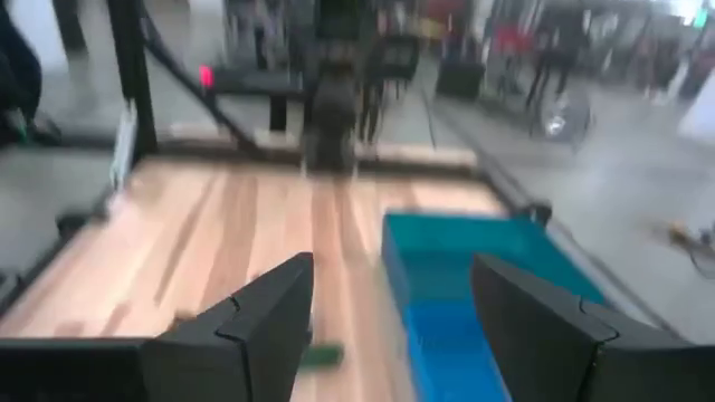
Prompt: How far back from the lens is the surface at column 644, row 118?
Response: The depth at the surface at column 644, row 118 is 510.4cm.

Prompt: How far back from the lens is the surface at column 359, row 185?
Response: The depth at the surface at column 359, row 185 is 74.7cm.

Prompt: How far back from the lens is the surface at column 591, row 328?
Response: The depth at the surface at column 591, row 328 is 6.2cm.

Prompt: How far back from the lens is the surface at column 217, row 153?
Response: The depth at the surface at column 217, row 153 is 74.5cm.

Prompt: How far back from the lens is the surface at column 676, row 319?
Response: The depth at the surface at column 676, row 319 is 190.4cm.

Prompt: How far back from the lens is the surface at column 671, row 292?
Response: The depth at the surface at column 671, row 292 is 210.1cm.

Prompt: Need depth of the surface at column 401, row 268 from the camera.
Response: The photo places the surface at column 401, row 268 at a depth of 43.9cm.

